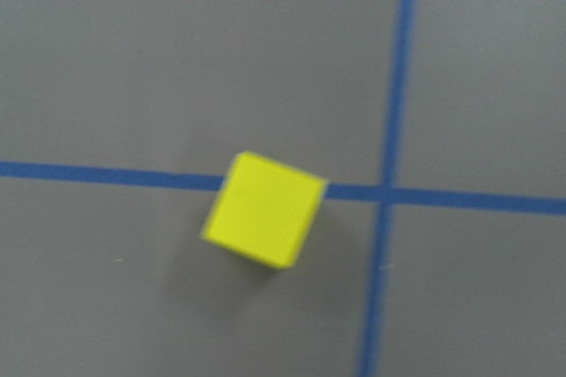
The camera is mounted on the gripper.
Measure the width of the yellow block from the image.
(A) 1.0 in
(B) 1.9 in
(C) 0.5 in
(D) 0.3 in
B
